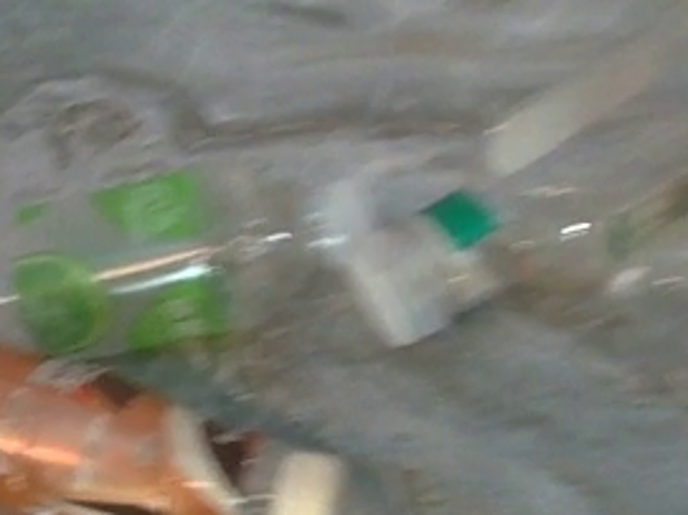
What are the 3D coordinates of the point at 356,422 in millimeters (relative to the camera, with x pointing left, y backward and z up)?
(-4, -368, -61)

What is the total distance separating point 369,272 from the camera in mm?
355

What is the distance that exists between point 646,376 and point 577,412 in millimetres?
27

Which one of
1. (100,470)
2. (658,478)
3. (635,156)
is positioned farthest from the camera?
(635,156)

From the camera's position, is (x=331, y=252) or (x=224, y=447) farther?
(x=331, y=252)

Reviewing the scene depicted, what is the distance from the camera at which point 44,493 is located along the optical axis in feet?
1.051

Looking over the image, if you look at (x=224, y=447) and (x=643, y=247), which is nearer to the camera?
(x=224, y=447)

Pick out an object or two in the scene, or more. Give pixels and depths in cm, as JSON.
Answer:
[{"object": "green-capped bottle", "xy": [430, 247], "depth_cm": 35.2}, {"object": "green-label bottle", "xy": [112, 277], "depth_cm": 36.2}]

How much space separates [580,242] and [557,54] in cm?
14.1

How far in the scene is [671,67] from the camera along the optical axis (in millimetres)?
419

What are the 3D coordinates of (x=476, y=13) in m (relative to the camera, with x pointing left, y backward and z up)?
(-0.061, -0.496, 0.116)

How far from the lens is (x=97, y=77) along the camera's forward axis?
520mm

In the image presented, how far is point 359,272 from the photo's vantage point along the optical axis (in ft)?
1.187

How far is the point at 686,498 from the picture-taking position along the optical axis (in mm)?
333

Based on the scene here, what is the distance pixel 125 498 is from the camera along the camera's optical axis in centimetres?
32.0

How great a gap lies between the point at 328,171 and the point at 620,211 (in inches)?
5.47

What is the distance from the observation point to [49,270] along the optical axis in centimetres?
36.3

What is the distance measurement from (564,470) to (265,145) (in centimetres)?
20.5
